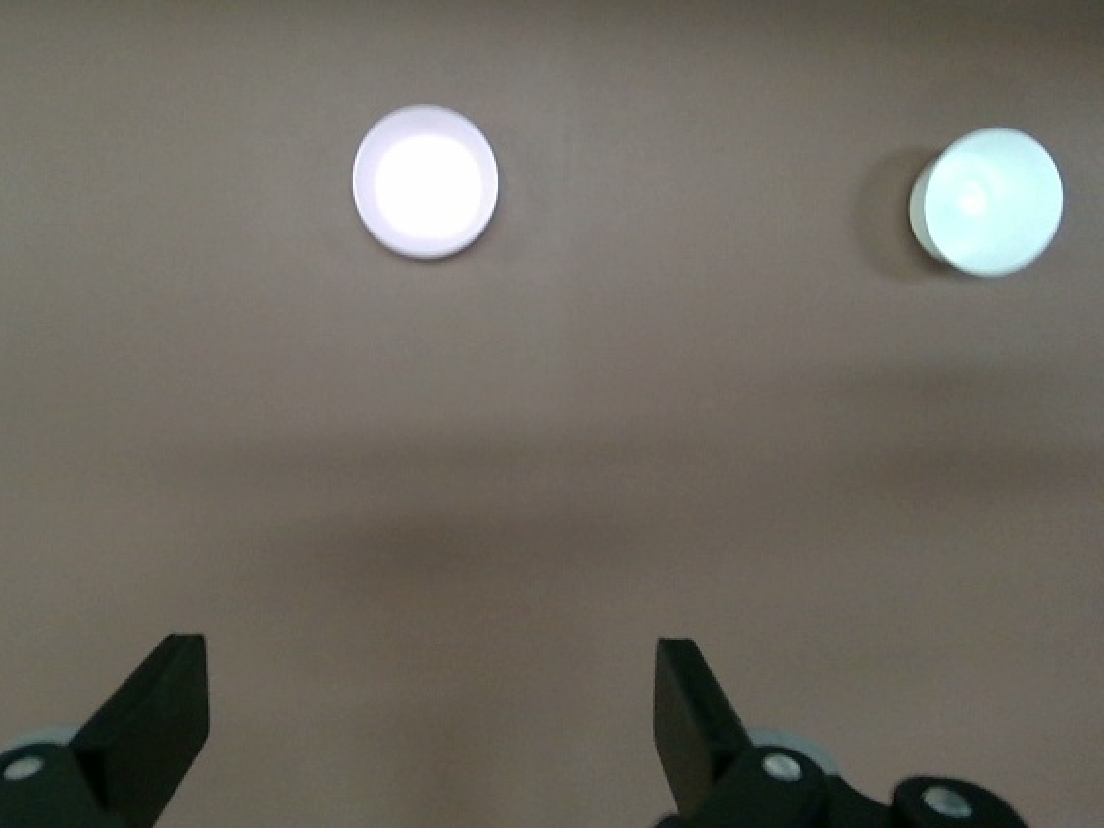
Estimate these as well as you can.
How wide does the pink bowl at column 428, row 181 measure (millimetres)? A rough figure will do. -> 117 mm.
How much is the width of the white bowl at column 987, row 201 (millimetres)? A rough figure will do. -> 120 mm.
Length of the straight line joining the pink bowl at column 428, row 181 and the white bowl at column 987, row 201 (millimetres)? A rough figure will do. -> 466 mm.
